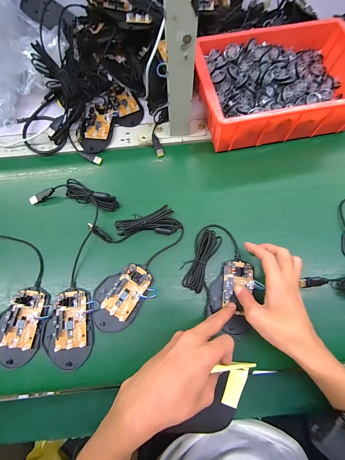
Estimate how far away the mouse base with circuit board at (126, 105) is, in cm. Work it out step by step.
Opposite edges: (119, 84), (119, 125)
Real size ≈ 8.5 cm
Size in pixels = 125 - 84 = 41 px
Focal length ≈ 220 px
Distance = focal length × real size / size in pixels = 220 × 8.5 / 41 = 45.6 cm
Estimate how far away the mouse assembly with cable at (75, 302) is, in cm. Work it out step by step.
Opposite edges: (82, 184), (50, 360)
Real size ≈ 28.8 cm
Size in pixels = √((82 - 50)² + (360 - 184)²) = 179 px
Distance = focal length × real size / size in pixels = 220 × 28.8 / 179 = 35.4 cm
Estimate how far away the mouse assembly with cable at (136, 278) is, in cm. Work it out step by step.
Opposite edges: (121, 219), (120, 331)
Real size ≈ 17.8 cm
Size in pixels = √((121 - 120)² + (331 - 219)²) = 112 px
Distance = focal length × real size / size in pixels = 220 × 17.8 / 112 = 35.0 cm
